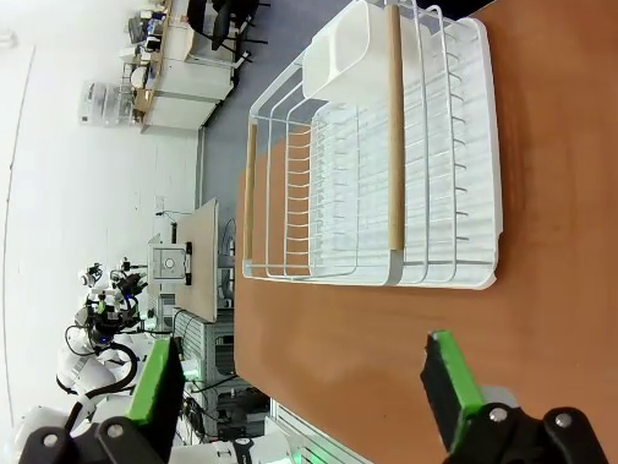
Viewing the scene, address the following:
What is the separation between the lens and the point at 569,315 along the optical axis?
0.350m

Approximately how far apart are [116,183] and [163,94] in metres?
0.831

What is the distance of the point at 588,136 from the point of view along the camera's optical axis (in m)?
0.339

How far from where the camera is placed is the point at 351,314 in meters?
0.687

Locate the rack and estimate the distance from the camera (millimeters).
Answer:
(371,143), 643 millimeters

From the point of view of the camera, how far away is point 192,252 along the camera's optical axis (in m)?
2.163

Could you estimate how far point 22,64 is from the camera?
9.800 feet

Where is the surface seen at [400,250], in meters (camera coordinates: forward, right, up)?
(0.380, 0.080, -0.016)

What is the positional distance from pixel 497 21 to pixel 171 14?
315.7 cm

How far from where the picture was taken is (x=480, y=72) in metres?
0.454

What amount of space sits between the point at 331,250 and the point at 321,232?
4.8cm

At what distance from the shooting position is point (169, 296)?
8.149 feet

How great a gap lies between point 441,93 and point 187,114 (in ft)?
11.113

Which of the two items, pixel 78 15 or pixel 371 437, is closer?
pixel 371 437

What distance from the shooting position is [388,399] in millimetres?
586

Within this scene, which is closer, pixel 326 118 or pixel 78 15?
pixel 326 118

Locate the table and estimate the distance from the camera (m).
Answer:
(603, 180), 0.325 m

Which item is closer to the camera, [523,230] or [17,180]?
[523,230]

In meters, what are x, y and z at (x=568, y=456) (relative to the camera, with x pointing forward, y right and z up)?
(0.078, 0.058, -0.050)
